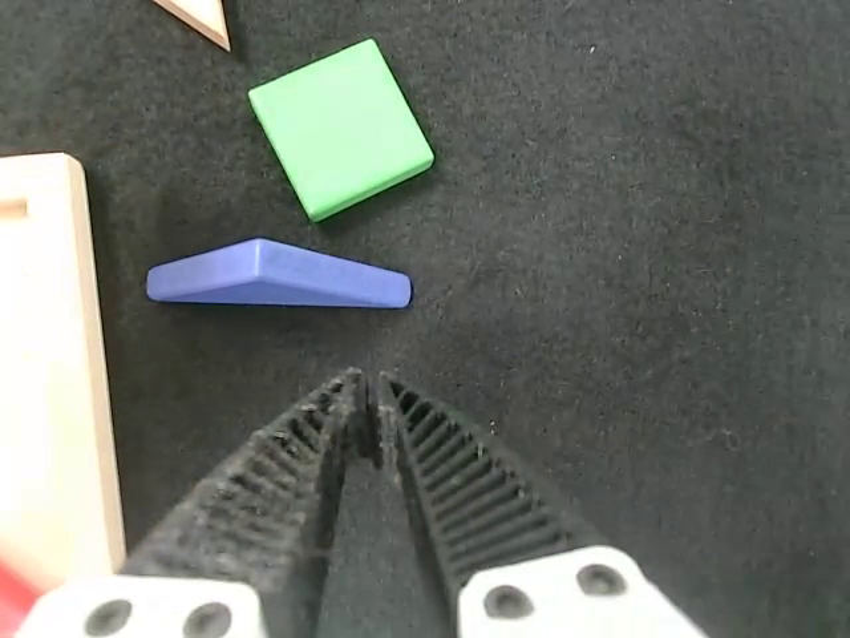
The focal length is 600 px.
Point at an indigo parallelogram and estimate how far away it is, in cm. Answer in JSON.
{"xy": [278, 274], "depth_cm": 13.0}
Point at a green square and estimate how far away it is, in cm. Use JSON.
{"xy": [340, 126], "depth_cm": 15.6}
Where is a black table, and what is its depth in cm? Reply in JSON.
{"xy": [638, 265], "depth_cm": 17.0}
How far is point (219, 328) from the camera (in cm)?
15.9
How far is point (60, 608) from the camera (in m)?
0.070
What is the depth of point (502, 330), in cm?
16.5
